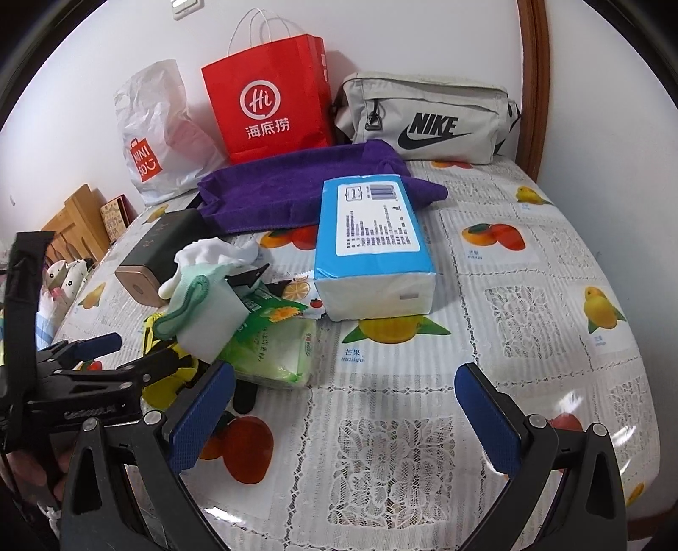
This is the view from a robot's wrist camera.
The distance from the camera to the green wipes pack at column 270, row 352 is 176 millimetres.
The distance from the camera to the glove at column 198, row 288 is 141 millimetres.
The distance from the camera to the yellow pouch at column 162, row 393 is 165 millimetres.
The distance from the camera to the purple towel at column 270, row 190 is 411 millimetres.
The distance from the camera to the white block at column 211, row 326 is 156 millimetres.
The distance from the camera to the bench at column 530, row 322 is 194 millimetres.
